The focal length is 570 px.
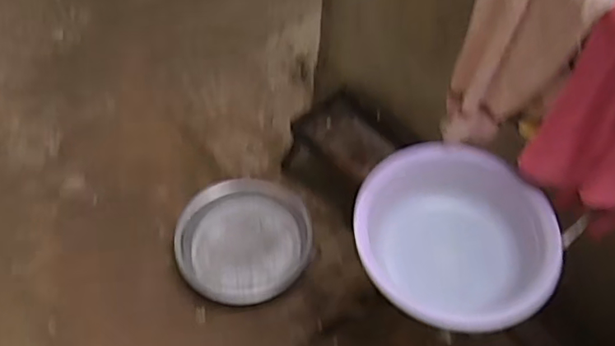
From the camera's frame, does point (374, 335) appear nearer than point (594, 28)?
No

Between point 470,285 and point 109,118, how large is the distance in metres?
1.478

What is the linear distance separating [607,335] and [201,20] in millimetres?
1868

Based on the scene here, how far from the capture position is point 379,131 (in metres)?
1.657

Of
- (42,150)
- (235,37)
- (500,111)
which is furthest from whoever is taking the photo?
(235,37)

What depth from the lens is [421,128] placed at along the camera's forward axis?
5.010 ft

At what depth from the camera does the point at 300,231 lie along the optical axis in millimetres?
1694

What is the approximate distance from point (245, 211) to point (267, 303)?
0.298 metres

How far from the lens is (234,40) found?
2.308 m

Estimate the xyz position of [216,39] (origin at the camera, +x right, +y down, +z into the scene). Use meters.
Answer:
(-0.371, -0.544, 2.298)

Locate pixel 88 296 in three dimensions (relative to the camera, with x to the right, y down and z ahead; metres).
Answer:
(-0.634, 0.359, 1.650)

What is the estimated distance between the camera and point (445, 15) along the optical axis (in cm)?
129.2

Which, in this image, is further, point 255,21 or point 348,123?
point 255,21

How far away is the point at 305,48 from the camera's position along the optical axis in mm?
2268

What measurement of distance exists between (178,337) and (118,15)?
58.72 inches

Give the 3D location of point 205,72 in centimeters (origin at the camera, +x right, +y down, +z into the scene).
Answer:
(-38.6, -38.2, 214.0)

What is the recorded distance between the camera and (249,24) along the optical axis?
7.920 ft

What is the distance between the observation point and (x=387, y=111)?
1.614 metres

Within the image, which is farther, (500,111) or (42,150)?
(42,150)

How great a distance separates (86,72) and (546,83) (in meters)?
1.793

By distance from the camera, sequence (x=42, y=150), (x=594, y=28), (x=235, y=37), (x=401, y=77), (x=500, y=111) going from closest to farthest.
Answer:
(x=594, y=28) → (x=500, y=111) → (x=401, y=77) → (x=42, y=150) → (x=235, y=37)

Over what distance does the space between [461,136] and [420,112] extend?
449 mm

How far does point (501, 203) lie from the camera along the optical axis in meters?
1.037
